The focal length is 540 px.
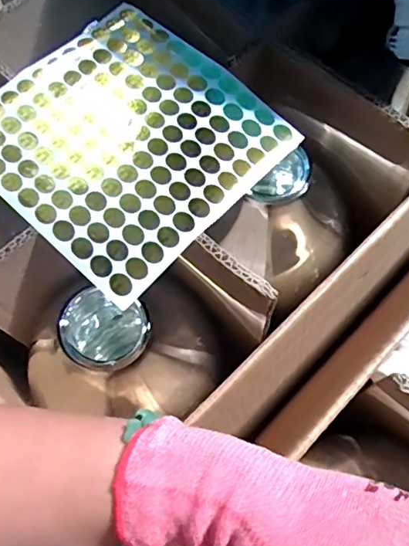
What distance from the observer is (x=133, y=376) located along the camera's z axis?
313mm

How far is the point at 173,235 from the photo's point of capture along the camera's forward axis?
31.6 cm

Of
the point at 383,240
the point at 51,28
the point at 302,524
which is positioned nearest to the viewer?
the point at 302,524

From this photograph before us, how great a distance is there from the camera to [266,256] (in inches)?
14.95

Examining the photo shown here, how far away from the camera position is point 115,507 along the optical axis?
0.211 metres

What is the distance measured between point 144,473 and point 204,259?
0.138 m

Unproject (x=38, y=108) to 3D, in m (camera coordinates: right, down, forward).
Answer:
(-0.109, -0.108, 0.359)

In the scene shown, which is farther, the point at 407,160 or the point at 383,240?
the point at 407,160

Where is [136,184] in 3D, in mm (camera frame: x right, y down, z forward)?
(-41, -53, 326)

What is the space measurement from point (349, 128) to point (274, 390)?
0.188 metres

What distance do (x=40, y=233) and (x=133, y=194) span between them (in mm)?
60

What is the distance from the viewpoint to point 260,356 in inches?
11.34

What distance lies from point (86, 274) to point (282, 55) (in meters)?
0.205

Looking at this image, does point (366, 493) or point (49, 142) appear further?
point (49, 142)

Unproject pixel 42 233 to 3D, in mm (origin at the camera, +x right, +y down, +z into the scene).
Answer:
(-96, -23, 323)

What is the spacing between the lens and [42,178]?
0.334m

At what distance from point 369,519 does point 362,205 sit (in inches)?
9.97

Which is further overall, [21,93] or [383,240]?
[21,93]

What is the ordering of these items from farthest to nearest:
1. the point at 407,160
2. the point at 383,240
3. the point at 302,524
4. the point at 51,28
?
1. the point at 51,28
2. the point at 407,160
3. the point at 383,240
4. the point at 302,524

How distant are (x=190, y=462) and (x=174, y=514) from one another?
2.0 centimetres

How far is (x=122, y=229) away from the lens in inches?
12.63

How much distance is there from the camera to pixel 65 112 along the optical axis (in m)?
0.355

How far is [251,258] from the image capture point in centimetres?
38.3
